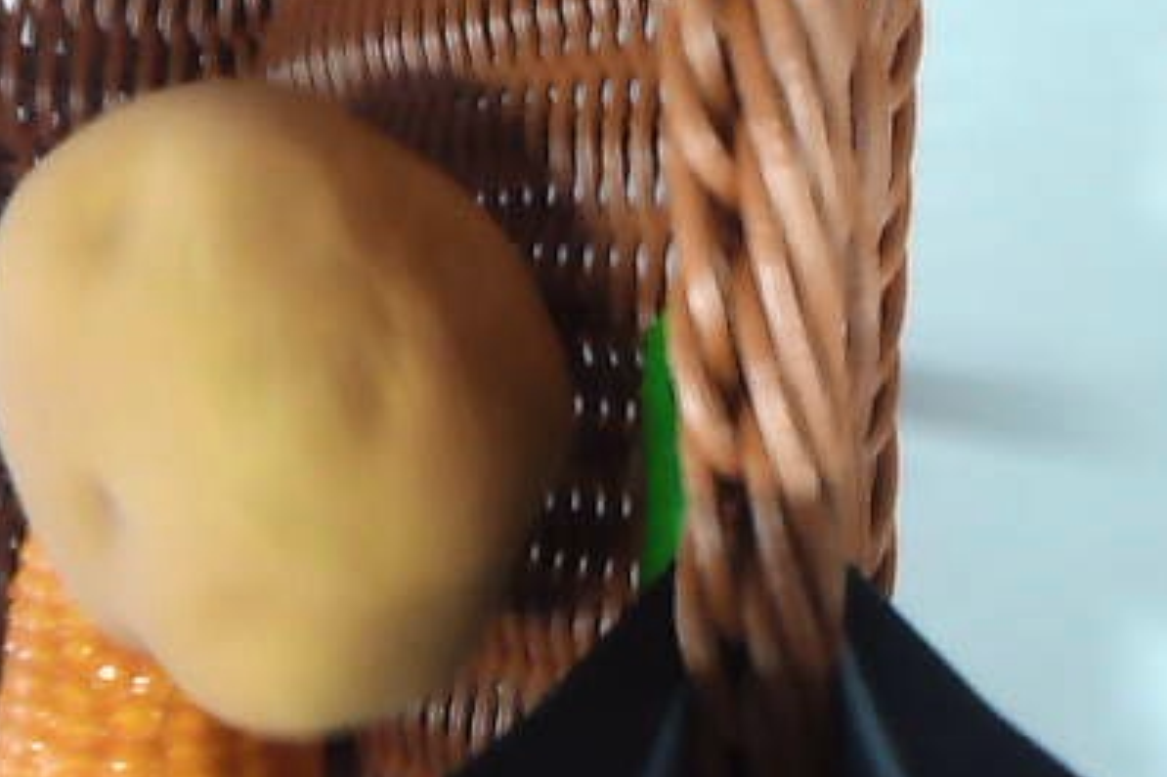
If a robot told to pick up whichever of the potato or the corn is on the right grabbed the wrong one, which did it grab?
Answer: the corn
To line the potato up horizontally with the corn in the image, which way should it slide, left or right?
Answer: left
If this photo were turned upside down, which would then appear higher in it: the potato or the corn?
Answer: the corn
